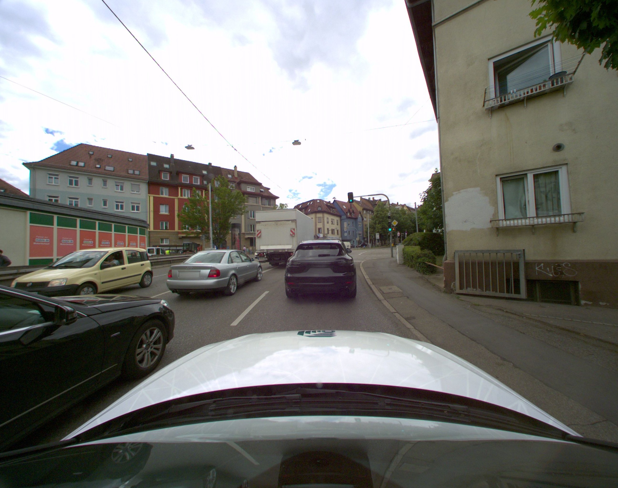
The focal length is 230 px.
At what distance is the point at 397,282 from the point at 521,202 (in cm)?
386

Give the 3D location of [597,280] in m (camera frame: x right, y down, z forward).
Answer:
(5.82, 0.76, 4.74)

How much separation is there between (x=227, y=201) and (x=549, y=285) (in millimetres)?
28303

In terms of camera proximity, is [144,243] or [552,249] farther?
[144,243]

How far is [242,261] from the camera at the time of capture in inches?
321

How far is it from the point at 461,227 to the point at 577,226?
2.09 metres

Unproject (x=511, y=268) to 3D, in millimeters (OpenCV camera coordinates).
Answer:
(4676, 600, 5460)

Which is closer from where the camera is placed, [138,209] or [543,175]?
[543,175]

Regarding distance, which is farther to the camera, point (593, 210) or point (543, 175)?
point (543, 175)

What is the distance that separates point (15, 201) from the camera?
10.3 m

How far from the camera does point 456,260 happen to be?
6.07 m

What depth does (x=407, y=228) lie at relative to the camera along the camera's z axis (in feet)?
223

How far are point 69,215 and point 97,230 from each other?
188cm

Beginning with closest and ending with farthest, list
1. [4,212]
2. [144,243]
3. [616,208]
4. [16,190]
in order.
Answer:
1. [616,208]
2. [4,212]
3. [144,243]
4. [16,190]

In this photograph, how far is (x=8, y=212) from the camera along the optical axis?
33.6 ft

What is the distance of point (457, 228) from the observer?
6.20 metres

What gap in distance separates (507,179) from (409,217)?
242ft

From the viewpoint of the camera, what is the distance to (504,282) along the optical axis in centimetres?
576

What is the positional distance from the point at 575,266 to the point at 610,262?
496 millimetres

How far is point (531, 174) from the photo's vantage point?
5.44 meters

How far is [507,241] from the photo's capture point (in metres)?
5.64

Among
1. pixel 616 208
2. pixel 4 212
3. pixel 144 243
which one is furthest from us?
pixel 144 243

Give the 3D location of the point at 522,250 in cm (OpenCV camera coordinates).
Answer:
(480, 17, 532)
